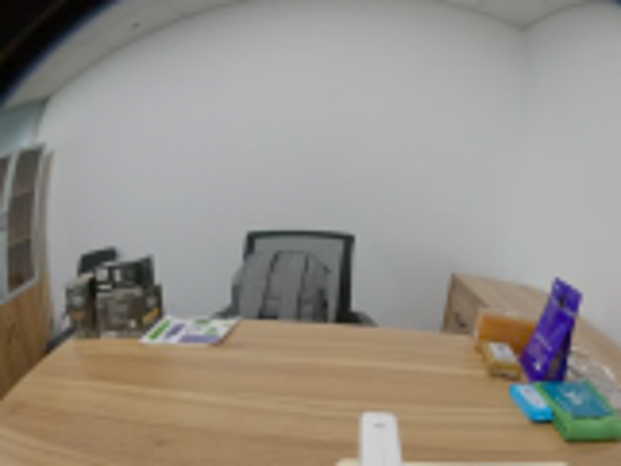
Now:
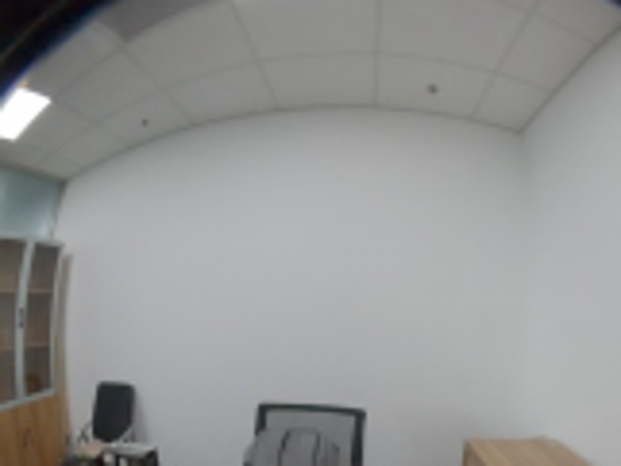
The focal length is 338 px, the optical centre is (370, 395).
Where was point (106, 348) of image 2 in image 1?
[88, 220]
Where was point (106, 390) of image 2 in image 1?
[88, 259]
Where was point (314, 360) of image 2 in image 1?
[301, 198]
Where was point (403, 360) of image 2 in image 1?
[391, 199]
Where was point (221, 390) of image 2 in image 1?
[206, 235]
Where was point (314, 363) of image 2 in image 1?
[301, 201]
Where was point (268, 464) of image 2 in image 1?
[257, 284]
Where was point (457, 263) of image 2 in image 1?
[450, 118]
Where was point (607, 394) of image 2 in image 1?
[594, 249]
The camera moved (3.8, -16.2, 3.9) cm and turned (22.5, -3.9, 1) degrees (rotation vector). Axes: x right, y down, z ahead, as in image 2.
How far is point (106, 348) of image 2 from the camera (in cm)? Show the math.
In image 1: (88, 220)
Lens distortion: too large to triangulate
Depth by eye: about 162.4 cm
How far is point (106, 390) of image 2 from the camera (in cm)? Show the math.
In image 1: (88, 259)
Lens distortion: too large to triangulate
Depth by eye: about 162.8 cm
